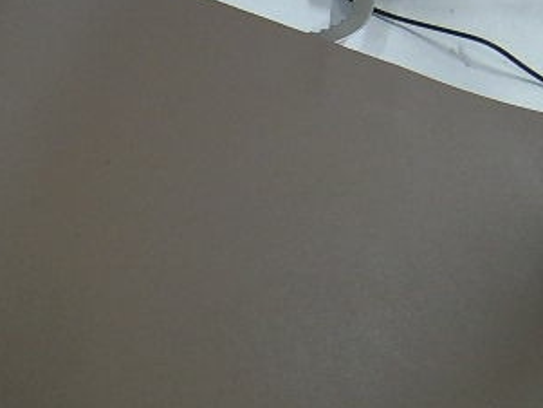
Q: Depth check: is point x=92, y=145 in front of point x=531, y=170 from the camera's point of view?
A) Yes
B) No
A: A) Yes
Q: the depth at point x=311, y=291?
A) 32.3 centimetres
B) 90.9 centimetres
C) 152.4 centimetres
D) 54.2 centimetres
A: A) 32.3 centimetres
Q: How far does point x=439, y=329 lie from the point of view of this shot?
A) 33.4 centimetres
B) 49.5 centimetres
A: A) 33.4 centimetres
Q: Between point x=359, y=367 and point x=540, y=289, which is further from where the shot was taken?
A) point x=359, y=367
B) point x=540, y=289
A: B) point x=540, y=289
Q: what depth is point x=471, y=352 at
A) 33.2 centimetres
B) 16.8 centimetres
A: A) 33.2 centimetres
